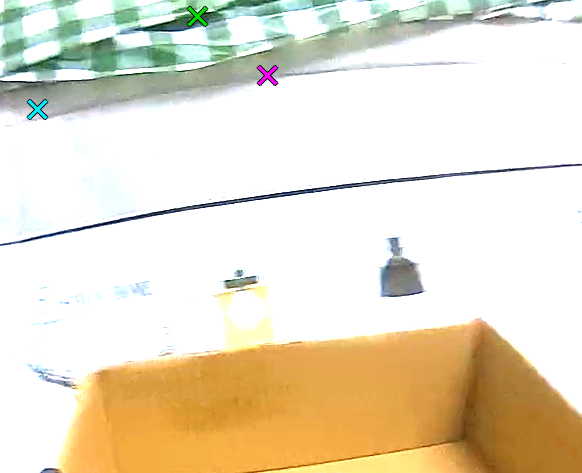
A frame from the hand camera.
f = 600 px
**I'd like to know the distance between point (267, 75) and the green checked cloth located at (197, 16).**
9.8 cm

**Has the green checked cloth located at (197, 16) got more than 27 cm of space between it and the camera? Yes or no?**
Yes

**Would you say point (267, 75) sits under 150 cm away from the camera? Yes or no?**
Yes

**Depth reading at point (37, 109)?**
58.9 cm

